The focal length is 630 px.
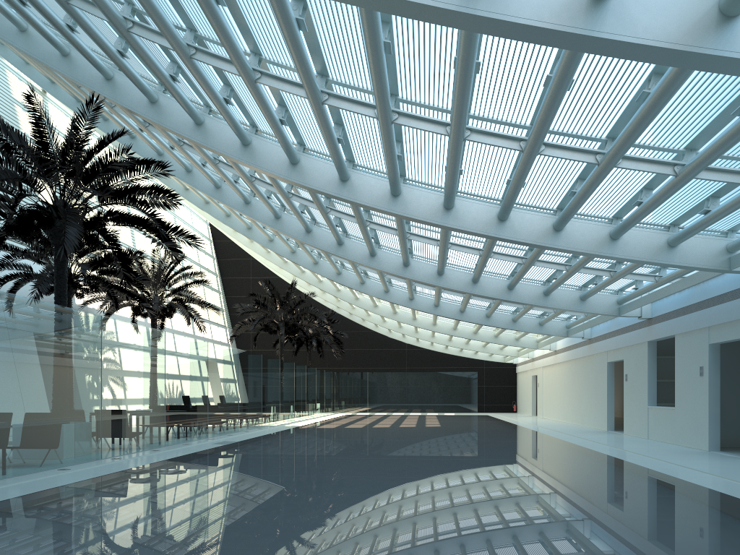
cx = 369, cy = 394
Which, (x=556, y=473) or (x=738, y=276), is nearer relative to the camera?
(x=556, y=473)

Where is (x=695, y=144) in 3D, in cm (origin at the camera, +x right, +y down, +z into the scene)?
(396, -304, 766)

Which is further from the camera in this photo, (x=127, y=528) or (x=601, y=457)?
(x=601, y=457)

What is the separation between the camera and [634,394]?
17.9 metres

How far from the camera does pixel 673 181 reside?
7.99 metres

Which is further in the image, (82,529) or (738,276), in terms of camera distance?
(738,276)

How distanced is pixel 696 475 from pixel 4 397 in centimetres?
1020

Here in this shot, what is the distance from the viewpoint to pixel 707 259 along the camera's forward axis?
10.6 metres

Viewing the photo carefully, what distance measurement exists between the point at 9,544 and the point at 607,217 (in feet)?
32.8

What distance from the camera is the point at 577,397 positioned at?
2497 centimetres

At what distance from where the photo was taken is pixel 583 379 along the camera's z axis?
78.5 ft

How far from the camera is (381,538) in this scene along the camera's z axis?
5.44 meters

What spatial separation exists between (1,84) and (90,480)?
19.4m

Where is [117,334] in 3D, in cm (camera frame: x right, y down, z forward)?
(-488, -117, 1216)

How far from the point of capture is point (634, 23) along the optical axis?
4.76 meters

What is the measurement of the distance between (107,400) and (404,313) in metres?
19.1

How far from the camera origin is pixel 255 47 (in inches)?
319

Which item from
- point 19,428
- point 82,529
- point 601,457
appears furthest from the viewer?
point 601,457

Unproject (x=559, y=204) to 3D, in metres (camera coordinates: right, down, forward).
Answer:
(3.22, -3.22, 10.69)

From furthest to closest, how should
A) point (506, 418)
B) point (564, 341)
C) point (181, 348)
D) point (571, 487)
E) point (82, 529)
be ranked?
point (506, 418), point (564, 341), point (181, 348), point (571, 487), point (82, 529)

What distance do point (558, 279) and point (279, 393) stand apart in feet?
45.0

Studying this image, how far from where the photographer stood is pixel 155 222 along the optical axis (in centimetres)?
1166

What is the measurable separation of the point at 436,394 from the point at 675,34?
118ft
